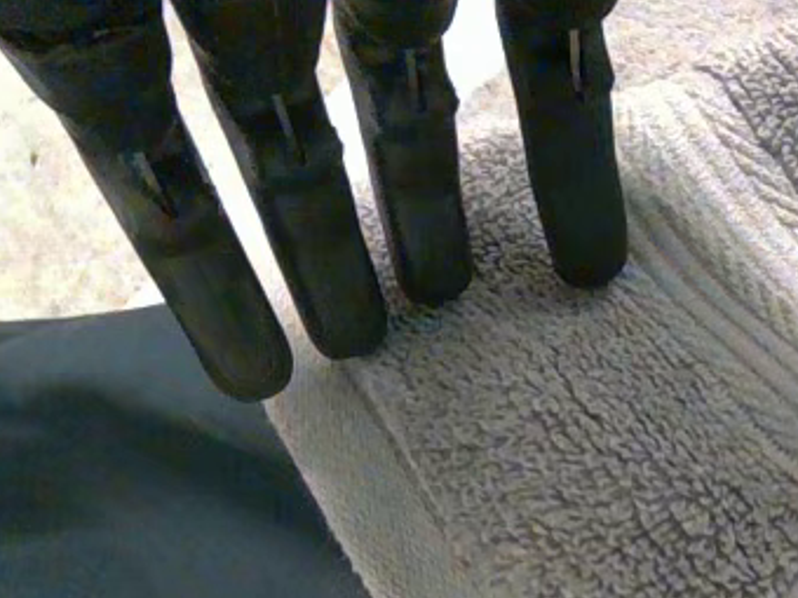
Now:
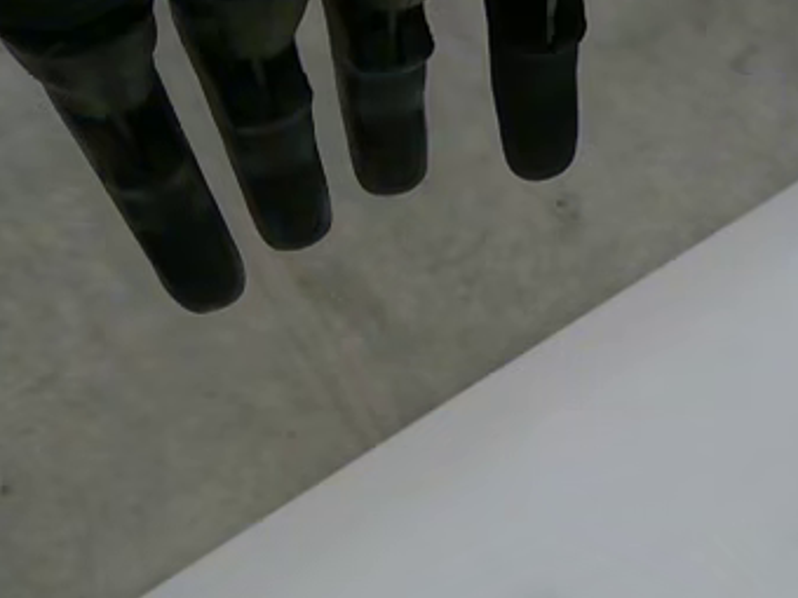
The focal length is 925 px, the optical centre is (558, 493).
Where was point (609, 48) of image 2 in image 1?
out of view
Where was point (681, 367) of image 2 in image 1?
out of view
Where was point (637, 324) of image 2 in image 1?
out of view
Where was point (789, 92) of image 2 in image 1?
out of view
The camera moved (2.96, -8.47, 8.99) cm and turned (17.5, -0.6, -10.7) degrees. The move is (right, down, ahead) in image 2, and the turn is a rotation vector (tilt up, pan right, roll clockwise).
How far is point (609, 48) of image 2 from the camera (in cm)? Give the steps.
In image 1: out of view, so can't triangulate
Estimated depth ≈ 68.4 cm
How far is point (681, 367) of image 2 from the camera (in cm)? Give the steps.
In image 1: out of view, so can't triangulate
Estimated depth ≈ 47.0 cm
